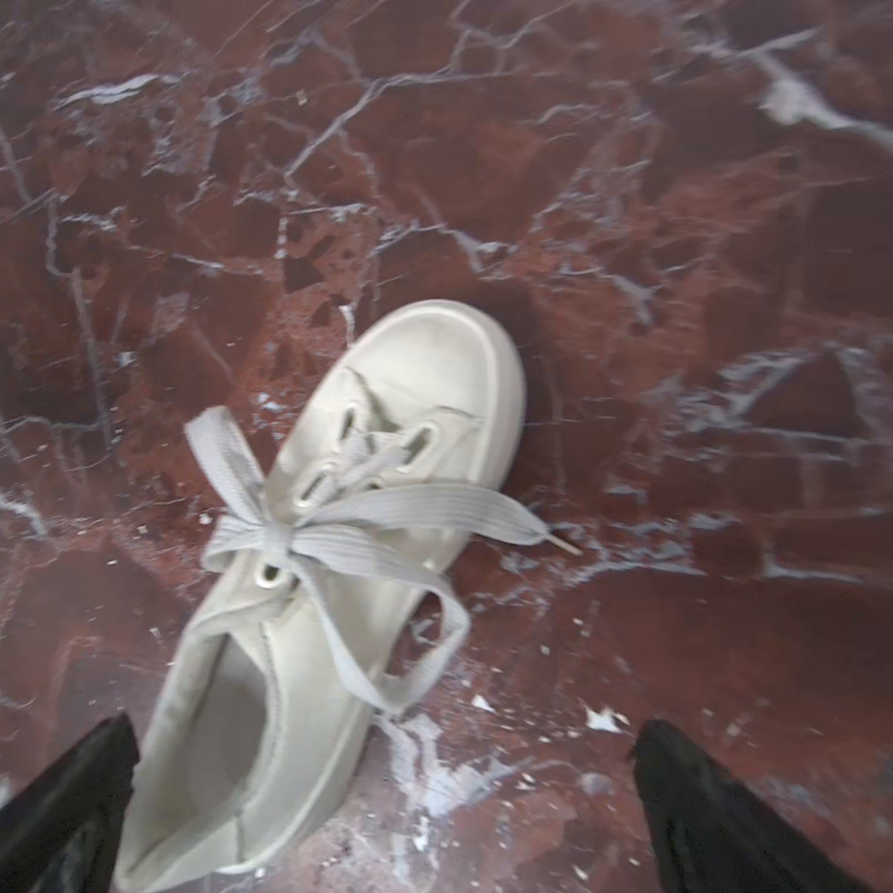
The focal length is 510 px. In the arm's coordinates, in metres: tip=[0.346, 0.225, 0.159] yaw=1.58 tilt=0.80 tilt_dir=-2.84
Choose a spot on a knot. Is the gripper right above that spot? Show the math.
Knot: at (278, 532)
Going straight down, the gripper lands at: (467, 665)
Offset right in the picture ≈ -0.059 m
Offset up in the picture ≈ 0.049 m
Picture right, in the arm's axes = (cos(yaw), sin(yaw)) = (cos(1.58), sin(1.58)) = (-0.009, 1.000)
Picture up, in the arm's axes = (-sin(yaw), cos(yaw)) = (-1.000, -0.009)
Move = offset right × picture right + offset up × picture up = -0.059 × (-0.009, 1.000) + 0.049 × (-1.000, -0.009) = (-0.048, -0.059) m
Goal = tip + move = (0.346, 0.225) + (-0.048, -0.059) = (0.298, 0.166) m
Length of the move = √((-0.048)² + (-0.059)²) = 0.076 m
Lined up (within 0.02 m)? 0.076 ≥ 0.02, so no
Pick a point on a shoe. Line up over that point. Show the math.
Shoe: at (338, 538)
Going straight down, the gripper lands at: (467, 665)
Offset right in the picture ≈ -0.037 m
Offset up in the picture ≈ 0.046 m
Picture right, in the arm's axes = (cos(yaw), sin(yaw)) = (cos(1.58), sin(1.58)) = (-0.009, 1.000)
Picture up, in the arm's axes = (-sin(yaw), cos(yaw)) = (-1.000, -0.009)
Move = offset right × picture right + offset up × picture up = -0.037 × (-0.009, 1.000) + 0.046 × (-1.000, -0.009) = (-0.046, -0.037) m
Goal = tip + move = (0.346, 0.225) + (-0.046, -0.037) = (0.300, 0.188) m
Length of the move = √((-0.046)² + (-0.037)²) = 0.059 m
Lined up already (within 0.02 m)? 0.059 ≥ 0.02, so no
